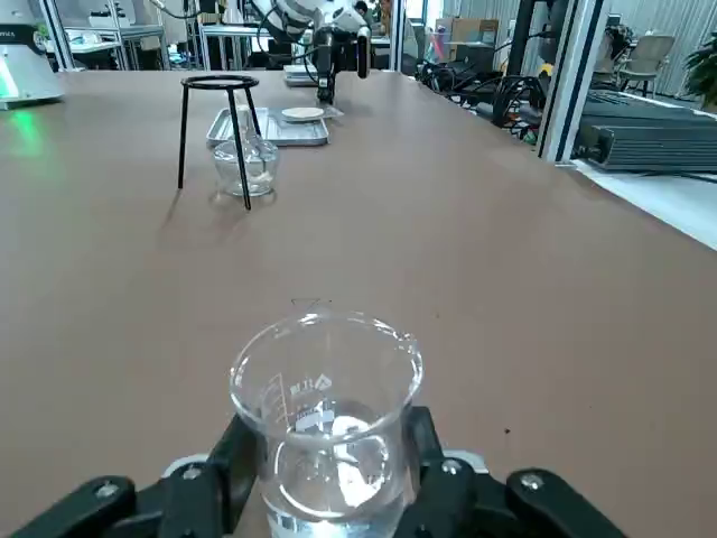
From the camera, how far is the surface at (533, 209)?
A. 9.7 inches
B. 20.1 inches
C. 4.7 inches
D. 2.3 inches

B

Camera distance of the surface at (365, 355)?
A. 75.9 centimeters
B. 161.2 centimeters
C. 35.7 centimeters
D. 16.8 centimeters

D

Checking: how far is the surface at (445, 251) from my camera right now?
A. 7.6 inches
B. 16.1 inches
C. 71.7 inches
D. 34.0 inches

B

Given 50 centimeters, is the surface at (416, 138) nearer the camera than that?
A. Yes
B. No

B

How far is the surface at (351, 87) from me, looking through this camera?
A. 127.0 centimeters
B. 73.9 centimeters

A

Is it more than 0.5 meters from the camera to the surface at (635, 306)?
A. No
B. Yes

A

